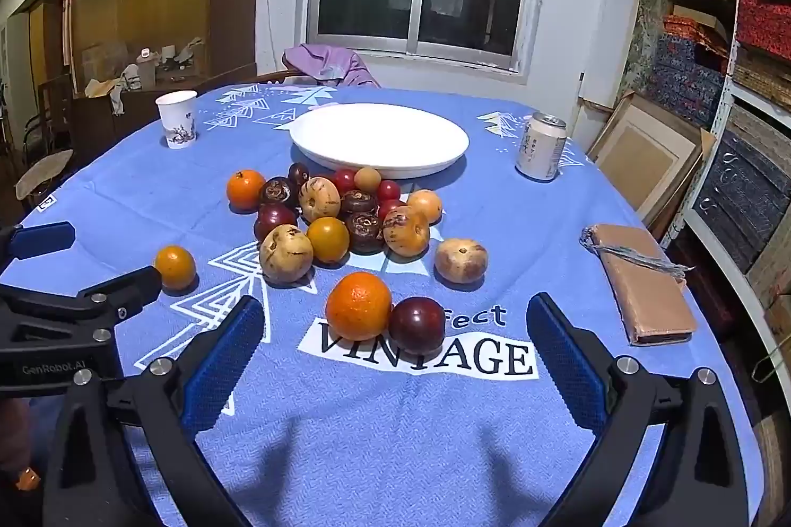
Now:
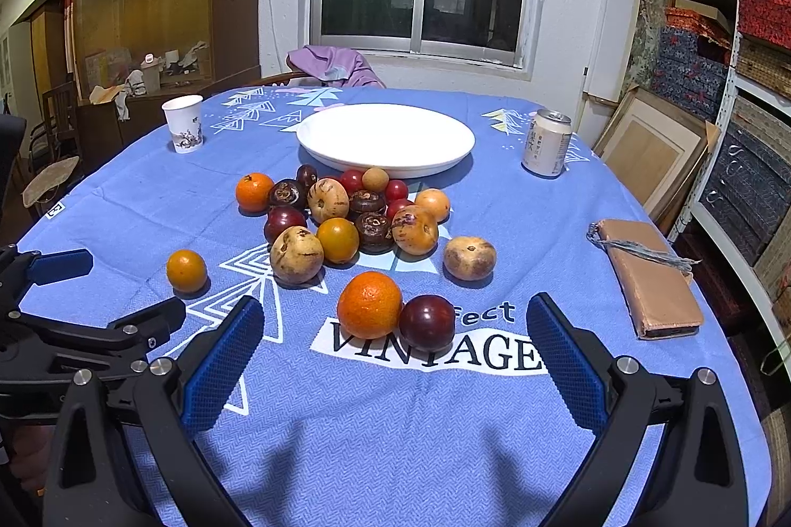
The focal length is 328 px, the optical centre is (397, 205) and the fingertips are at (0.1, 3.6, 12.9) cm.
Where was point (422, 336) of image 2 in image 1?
[412, 339]
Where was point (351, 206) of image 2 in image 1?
[343, 206]
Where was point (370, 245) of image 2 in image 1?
[361, 246]
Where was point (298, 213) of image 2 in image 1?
[289, 212]
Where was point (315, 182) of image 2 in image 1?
[306, 180]
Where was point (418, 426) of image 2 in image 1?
[406, 429]
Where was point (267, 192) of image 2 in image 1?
[258, 189]
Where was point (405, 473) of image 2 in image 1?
[392, 477]
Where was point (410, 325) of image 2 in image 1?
[399, 327]
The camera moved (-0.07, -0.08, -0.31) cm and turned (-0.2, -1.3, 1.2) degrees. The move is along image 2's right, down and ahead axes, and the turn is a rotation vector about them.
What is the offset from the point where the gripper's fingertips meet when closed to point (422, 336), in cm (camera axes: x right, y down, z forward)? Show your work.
Same point in image 1: (412, 339)
Lens distortion: small
With the camera's turn undone = (412, 339) rotated by (0.2, 1.3, -1.2) degrees = (422, 337)
Parallax in y = 337 - 336 = 1 px, too small to triangulate
Depth ~ 19.7 cm
Right of the camera ~ 1.6 cm
Down from the camera ~ 8.4 cm
Offset = (right, down, depth) - fingertips = (1.6, 8.4, 19.7) - (0.1, 3.6, 12.9) = (1.5, 4.8, 6.8) cm
Between the fingers? no
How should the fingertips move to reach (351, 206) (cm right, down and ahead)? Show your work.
Same point in image 1: (343, 206)
Lens distortion: small
With the camera's turn undone = (343, 206) rotated by (0.2, 1.3, -1.2) degrees = (351, 206)
Parallax in x = 351 - 351 = 0 px, too small to triangulate
Depth ~ 32.9 cm
Right of the camera = (x - centre x) * depth / focal length = (351 - 397) * 32.9 / 328 = -4.6 cm
Down from the camera = (y - centre y) * depth / focal length = (206 - 205) * 32.9 / 328 = 0.1 cm
Offset = (right, down, depth) - fingertips = (-4.6, 0.1, 32.9) - (0.1, 3.6, 12.9) = (-4.7, -3.5, 20.0) cm
Between the fingers? no
